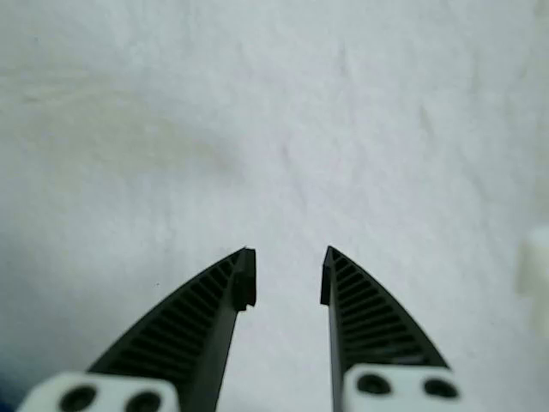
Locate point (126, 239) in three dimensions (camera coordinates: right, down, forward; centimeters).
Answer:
(-6.6, 1.4, 17.4)

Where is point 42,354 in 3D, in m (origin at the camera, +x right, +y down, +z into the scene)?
(-0.114, 0.073, 0.191)

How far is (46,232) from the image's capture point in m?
0.174

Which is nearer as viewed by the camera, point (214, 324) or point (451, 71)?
point (214, 324)

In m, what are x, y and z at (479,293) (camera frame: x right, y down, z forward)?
(0.093, 0.039, 0.177)

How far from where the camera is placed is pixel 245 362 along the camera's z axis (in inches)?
7.46

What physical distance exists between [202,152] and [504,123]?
12.3 cm

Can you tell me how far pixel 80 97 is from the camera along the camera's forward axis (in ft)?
0.520

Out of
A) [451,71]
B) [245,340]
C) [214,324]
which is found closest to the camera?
[214,324]

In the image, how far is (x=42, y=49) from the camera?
0.154 meters

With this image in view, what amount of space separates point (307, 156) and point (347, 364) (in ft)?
0.317

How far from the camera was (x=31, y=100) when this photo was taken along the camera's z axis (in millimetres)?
159

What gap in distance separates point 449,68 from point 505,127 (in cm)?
3.4

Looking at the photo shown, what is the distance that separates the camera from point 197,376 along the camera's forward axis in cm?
8.1

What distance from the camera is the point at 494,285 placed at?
0.175 m

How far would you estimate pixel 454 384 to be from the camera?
0.075m

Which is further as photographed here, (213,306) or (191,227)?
(191,227)

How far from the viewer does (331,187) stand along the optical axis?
0.541 ft

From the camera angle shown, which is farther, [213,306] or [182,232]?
[182,232]

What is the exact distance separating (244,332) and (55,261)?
93mm

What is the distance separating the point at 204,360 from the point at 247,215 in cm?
8.9

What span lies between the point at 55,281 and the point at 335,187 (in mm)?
135

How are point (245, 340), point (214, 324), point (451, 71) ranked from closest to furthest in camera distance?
point (214, 324) → point (451, 71) → point (245, 340)
